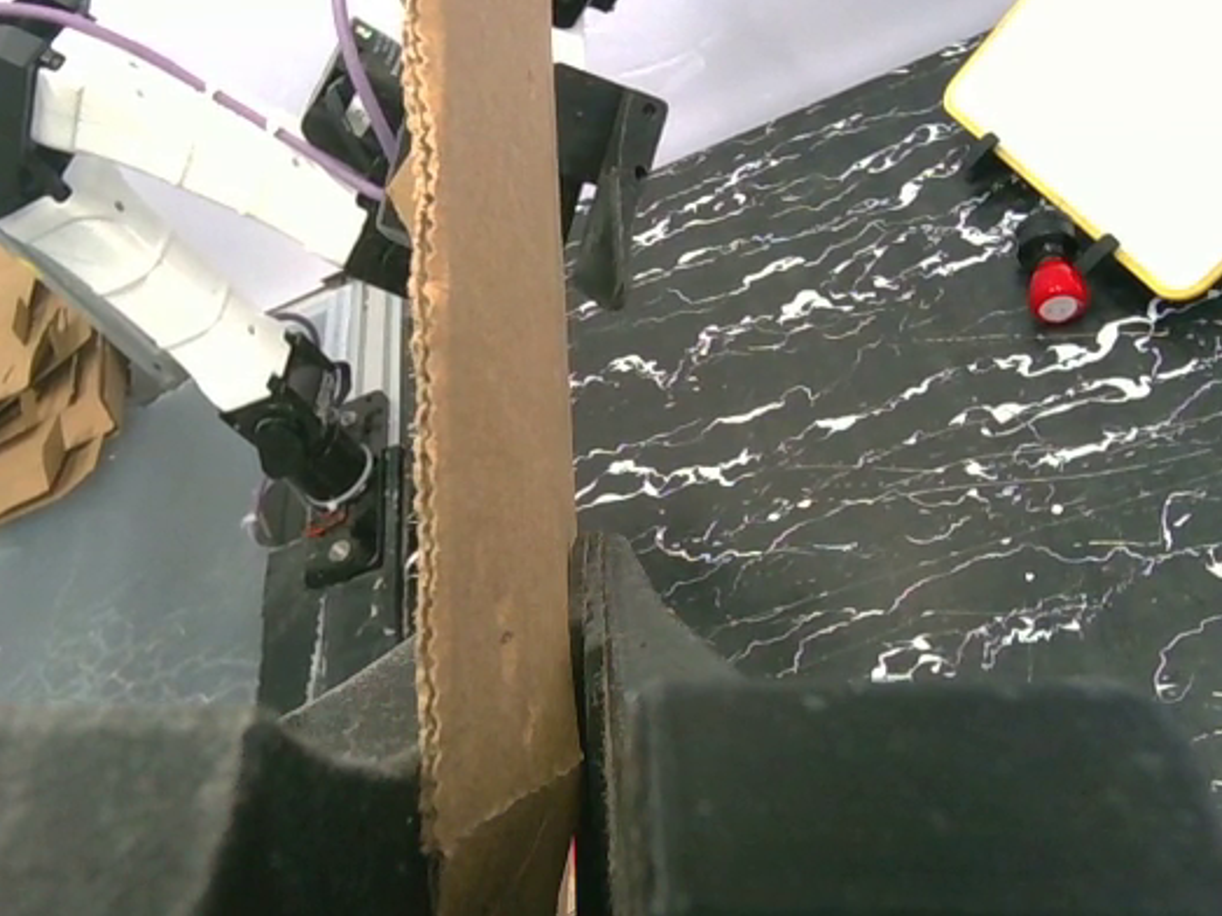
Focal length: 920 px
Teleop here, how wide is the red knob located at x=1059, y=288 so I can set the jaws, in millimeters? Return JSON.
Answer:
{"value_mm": 36}
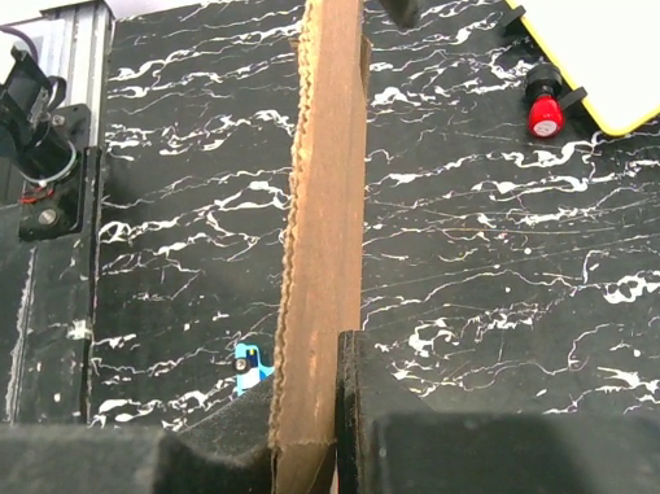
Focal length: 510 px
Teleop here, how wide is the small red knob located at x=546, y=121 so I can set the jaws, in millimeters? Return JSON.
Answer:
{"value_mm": 34}
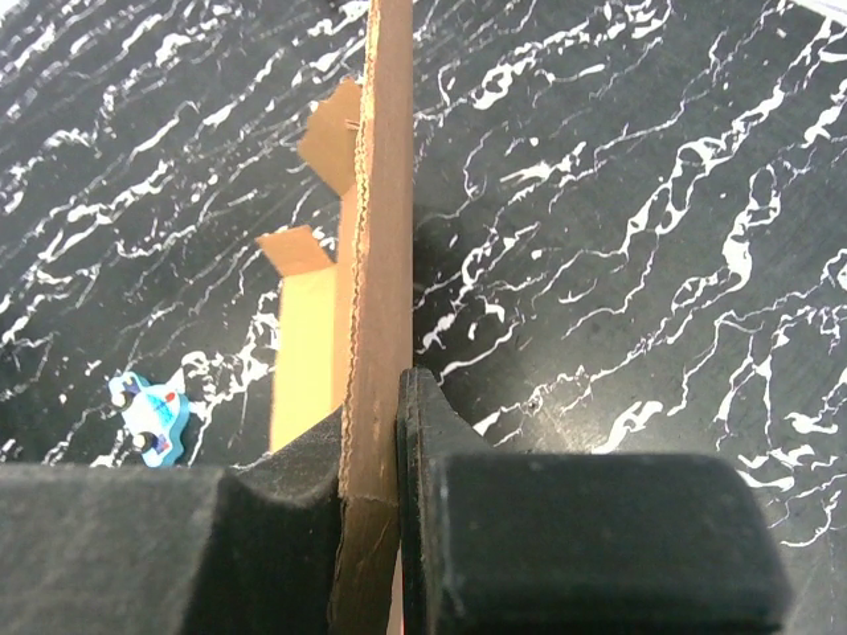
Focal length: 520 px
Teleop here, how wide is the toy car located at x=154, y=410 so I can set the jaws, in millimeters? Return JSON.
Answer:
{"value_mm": 44}
